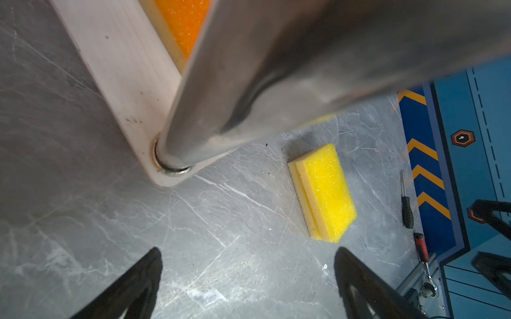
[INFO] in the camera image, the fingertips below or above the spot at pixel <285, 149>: Below.
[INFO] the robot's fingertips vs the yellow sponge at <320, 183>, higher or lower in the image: Lower.
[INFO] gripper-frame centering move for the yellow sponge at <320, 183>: 9.7 cm right, 5.3 cm down.
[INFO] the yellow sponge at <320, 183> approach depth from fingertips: 14.2 cm.
